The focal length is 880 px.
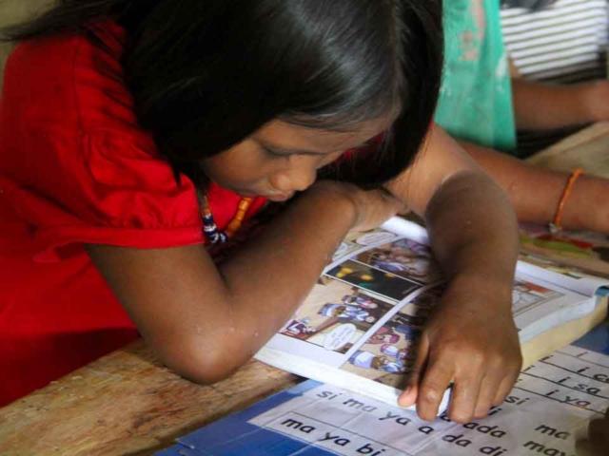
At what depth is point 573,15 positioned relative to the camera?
177cm

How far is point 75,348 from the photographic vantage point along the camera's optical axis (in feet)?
3.15

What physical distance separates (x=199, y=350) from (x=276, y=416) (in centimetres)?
9

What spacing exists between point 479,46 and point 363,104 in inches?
29.5

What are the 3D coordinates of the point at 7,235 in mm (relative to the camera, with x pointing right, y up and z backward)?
(-324, -8, -956)

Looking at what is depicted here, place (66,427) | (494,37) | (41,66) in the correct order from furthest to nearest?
(494,37) → (41,66) → (66,427)

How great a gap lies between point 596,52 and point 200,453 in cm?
144

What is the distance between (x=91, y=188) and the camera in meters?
0.75

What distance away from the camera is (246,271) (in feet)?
2.61

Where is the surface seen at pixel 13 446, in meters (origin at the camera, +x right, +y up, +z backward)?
(-0.22, -0.16, -0.65)

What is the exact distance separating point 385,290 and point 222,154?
21 cm

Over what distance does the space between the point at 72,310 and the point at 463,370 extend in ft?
1.50

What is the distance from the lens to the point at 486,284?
79 centimetres

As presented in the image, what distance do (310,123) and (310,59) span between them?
0.20 ft

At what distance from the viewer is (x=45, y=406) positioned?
27.4 inches

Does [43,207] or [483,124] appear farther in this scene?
[483,124]

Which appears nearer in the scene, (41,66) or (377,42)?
(377,42)

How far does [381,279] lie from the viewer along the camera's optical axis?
840 millimetres

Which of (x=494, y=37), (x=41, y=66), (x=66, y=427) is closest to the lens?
(x=66, y=427)

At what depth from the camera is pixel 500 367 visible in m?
0.71

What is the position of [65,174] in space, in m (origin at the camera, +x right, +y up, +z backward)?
(-0.21, 0.05, -0.76)

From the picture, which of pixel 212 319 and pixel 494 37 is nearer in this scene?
pixel 212 319

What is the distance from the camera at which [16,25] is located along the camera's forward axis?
103 cm
